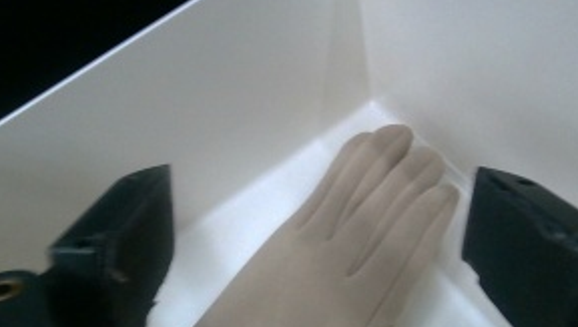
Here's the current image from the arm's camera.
depth of the surface at (47, 157)
Round it.
Answer: The camera is 0.20 m from the surface at (47, 157).
How far is the box at (203, 107) from me, looking through this camera? Round it.
Answer: It's 0.24 m away.
Now find how far the glove at (334, 275) is from the surface at (444, 315). Round it.
Answer: That's roughly 0.06 m.
What is the distance between the camera and the surface at (201, 109)? Round it.
Answer: That's 0.24 m.
need distance the surface at (294, 207) to the box at (203, 107)
Round it.
Answer: Best guess: 0.09 m.
Checking: how far is the glove at (334, 275) from my camera right now? Round it.
Answer: Estimated at 0.22 m.
What is the depth value of the surface at (292, 97)? Round it.
Answer: 0.27 m, roughly.
Estimate how far the surface at (47, 157) lies from the surface at (292, 97) in the physical scene. Round it.
Answer: Just about 0.14 m.
